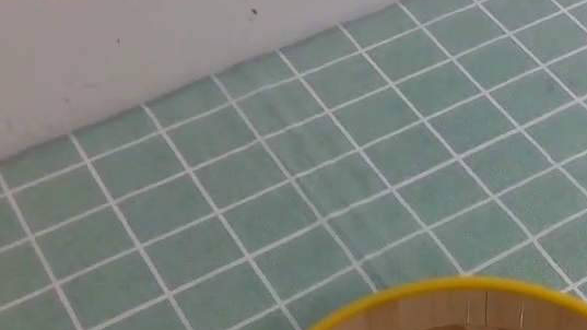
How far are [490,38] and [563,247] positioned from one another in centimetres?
19.0

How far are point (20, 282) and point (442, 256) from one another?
23.9 centimetres

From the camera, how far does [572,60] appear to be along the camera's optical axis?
666mm

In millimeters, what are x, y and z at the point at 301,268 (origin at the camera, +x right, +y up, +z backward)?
(4, -59, -572)

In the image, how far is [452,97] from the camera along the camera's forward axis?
65.4cm

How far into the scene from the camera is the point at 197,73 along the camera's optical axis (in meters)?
0.688

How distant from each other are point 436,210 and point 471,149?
56mm

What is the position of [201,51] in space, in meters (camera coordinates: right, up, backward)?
(-0.058, 0.073, -0.678)

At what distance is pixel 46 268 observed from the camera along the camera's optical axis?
59.5 cm

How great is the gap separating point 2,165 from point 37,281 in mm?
99

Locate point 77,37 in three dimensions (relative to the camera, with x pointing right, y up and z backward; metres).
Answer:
(-0.125, 0.074, -0.629)

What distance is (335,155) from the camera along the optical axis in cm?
63.0

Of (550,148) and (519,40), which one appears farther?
(519,40)

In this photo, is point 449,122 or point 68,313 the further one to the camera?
point 449,122

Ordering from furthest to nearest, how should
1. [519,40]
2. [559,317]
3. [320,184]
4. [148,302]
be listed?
[519,40] → [320,184] → [148,302] → [559,317]

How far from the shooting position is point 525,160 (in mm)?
610

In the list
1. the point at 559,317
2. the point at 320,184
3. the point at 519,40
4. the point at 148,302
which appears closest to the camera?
the point at 559,317

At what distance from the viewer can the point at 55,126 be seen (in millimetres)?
664

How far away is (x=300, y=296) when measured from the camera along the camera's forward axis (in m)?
0.559

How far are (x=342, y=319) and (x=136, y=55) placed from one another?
26.3cm

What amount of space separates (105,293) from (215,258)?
6.3cm

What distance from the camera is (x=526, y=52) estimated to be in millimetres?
676

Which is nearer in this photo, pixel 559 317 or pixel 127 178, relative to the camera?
pixel 559 317
